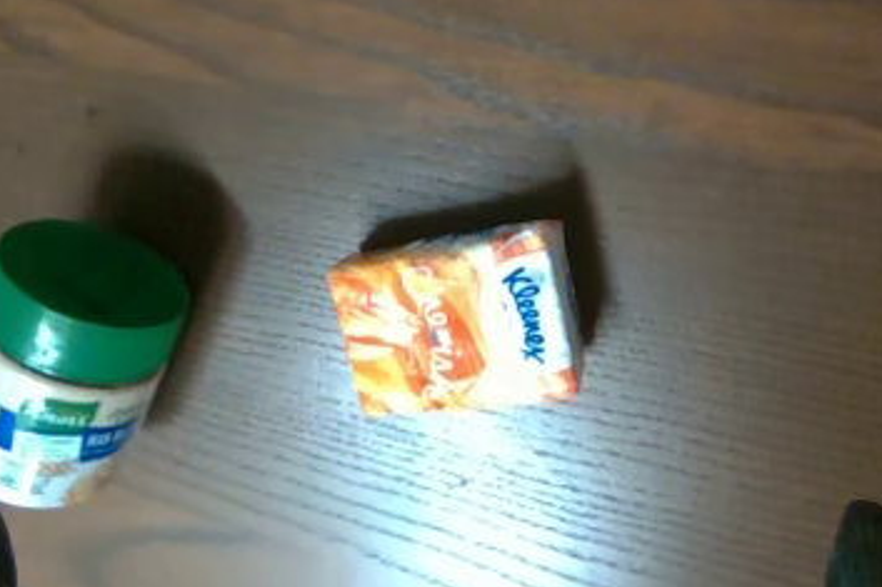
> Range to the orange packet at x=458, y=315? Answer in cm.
About 24.4cm.
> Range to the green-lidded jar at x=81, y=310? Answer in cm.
About 25.6cm.
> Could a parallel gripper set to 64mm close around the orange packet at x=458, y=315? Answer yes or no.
Yes
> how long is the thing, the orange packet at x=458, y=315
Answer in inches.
close to 2.9in
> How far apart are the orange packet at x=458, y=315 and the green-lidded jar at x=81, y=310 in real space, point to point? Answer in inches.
That's roughly 4.7in.
